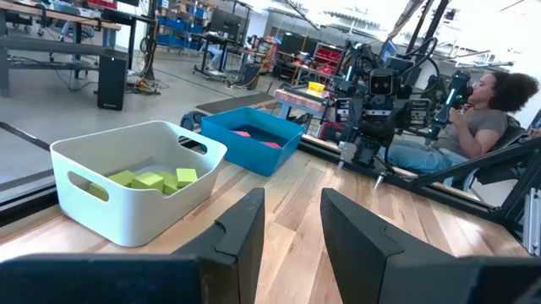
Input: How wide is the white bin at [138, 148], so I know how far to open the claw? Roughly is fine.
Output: Approximately 21 cm.
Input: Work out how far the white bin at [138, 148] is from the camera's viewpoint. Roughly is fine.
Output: Approximately 43 cm.
